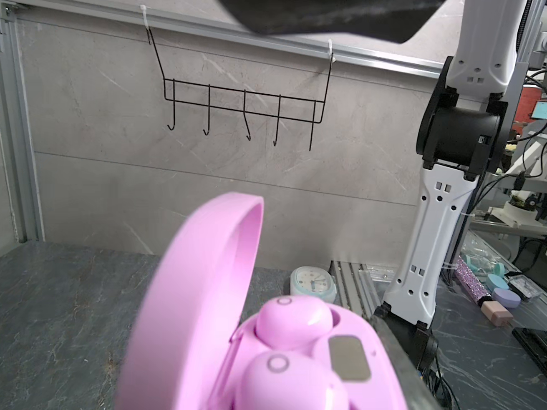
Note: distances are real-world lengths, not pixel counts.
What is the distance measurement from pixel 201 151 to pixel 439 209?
51.8 centimetres

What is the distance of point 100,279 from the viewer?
616mm

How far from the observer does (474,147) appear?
28.4 cm

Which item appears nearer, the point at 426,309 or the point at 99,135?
the point at 426,309

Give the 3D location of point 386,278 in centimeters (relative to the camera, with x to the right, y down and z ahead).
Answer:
(28.7, 17.2, 69.2)

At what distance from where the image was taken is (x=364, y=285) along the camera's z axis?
665 millimetres

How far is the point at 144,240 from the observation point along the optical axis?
764 mm

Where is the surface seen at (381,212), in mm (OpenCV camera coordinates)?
(275, 16, 682)

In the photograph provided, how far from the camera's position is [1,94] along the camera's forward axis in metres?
0.623

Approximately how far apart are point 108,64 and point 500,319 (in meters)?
0.976

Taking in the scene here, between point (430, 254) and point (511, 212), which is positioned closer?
point (430, 254)

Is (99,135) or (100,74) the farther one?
(99,135)

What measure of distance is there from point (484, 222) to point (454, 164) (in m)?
0.967

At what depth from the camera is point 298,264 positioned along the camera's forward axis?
2.475 ft

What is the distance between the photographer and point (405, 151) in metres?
0.621

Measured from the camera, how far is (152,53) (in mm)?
594

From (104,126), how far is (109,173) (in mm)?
103

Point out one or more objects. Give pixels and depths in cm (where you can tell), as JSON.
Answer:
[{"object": "case", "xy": [255, 356]}, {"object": "post", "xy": [23, 117], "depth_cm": 66.0}]
